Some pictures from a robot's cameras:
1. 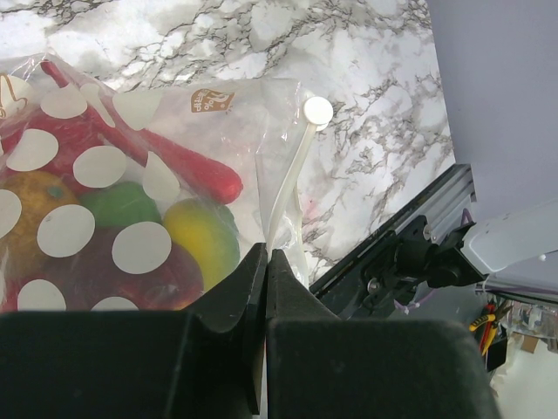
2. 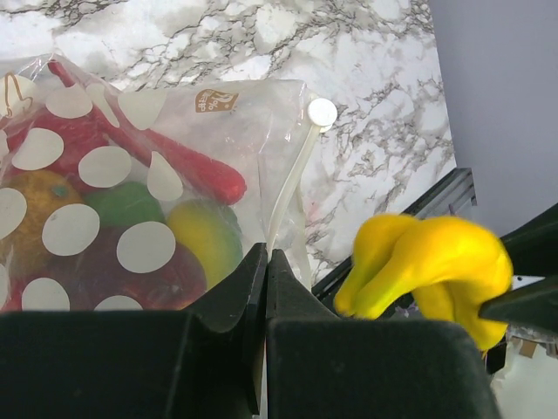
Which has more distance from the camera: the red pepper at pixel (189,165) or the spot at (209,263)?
the red pepper at pixel (189,165)
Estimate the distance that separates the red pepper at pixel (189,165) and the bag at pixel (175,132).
4.2 cm
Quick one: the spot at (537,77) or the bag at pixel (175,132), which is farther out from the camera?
the spot at (537,77)
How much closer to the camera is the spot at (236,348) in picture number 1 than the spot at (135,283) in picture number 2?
11.4 cm
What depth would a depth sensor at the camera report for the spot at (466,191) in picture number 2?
76.2 cm
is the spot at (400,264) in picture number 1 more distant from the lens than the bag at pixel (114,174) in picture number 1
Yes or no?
yes
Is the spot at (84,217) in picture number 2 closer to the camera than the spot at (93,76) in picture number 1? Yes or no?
yes
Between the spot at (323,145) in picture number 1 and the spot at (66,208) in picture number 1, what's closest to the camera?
the spot at (66,208) in picture number 1
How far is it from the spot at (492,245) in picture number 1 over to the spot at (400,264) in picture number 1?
16.2 cm
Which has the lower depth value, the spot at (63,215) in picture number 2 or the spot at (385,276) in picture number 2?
the spot at (385,276) in picture number 2
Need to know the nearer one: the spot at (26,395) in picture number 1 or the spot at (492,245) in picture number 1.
the spot at (26,395) in picture number 1
